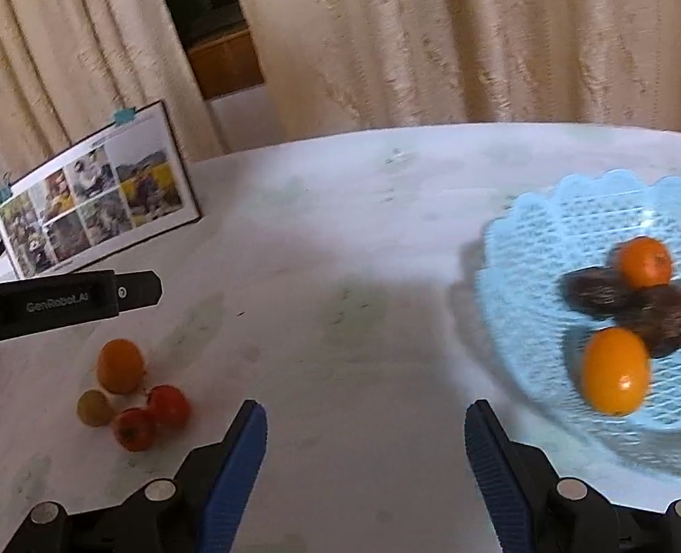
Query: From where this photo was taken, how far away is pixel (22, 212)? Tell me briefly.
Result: From the viewpoint of this photo, pixel (22, 212) is 42 cm away.
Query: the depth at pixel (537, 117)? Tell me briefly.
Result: The estimated depth of pixel (537, 117) from the camera is 64 cm.
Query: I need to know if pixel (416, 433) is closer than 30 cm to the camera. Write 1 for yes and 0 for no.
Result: 1
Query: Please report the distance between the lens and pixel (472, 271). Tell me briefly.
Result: From the viewpoint of this photo, pixel (472, 271) is 27 cm away.
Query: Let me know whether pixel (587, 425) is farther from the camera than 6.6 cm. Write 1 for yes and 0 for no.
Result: 1
